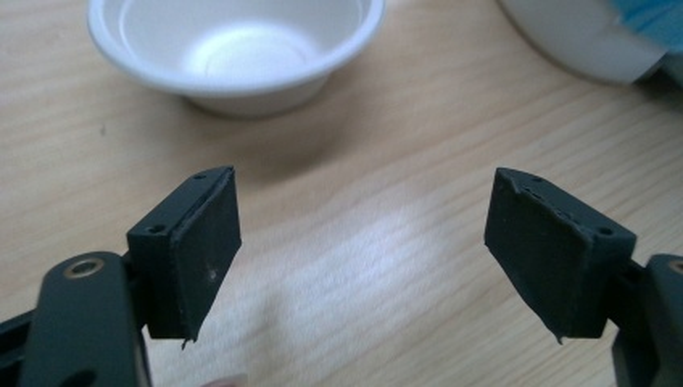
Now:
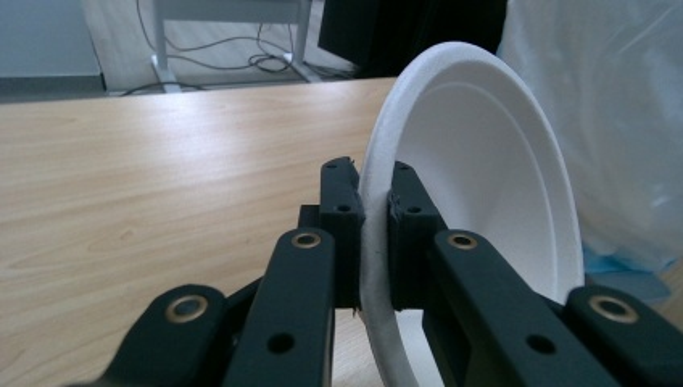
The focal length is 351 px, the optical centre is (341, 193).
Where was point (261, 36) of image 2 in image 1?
out of view
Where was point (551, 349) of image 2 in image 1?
on the gripper
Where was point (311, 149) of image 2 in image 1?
out of view
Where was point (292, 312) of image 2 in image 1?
on the gripper
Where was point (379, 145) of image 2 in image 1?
moved
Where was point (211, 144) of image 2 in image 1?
out of view
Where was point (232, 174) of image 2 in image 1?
out of view
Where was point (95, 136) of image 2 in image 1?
out of view
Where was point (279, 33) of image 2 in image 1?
out of view
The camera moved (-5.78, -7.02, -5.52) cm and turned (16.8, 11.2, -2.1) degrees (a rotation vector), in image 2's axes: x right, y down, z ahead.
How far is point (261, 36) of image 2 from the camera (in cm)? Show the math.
In image 1: out of view, so can't triangulate
Estimated depth ~ 230.8 cm
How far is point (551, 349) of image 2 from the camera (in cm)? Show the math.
In image 1: it moves with the camera, so can't triangulate
Estimated depth ~ 5.0 cm
